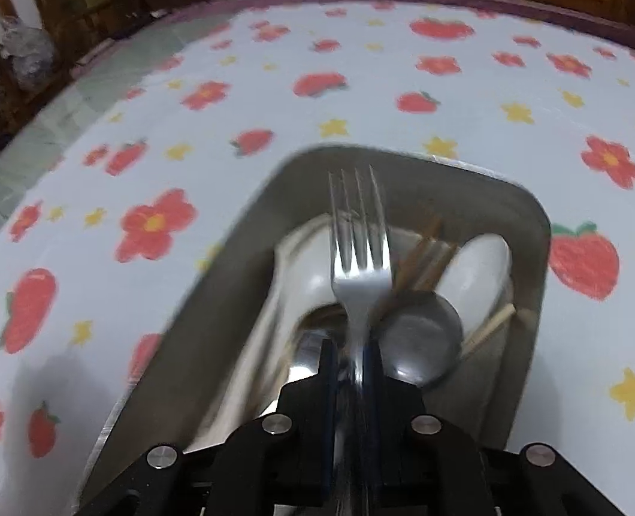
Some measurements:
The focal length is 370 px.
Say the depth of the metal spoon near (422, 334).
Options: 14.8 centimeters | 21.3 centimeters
14.8 centimeters

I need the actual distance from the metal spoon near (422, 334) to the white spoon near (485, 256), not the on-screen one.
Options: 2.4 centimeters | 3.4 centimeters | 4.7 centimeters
4.7 centimeters

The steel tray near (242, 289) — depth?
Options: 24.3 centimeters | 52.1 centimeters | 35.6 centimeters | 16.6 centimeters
16.6 centimeters

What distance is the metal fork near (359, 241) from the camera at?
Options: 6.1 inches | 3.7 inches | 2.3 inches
6.1 inches

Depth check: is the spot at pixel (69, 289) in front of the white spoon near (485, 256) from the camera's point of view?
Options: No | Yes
No

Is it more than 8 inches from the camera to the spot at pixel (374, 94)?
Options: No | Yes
Yes

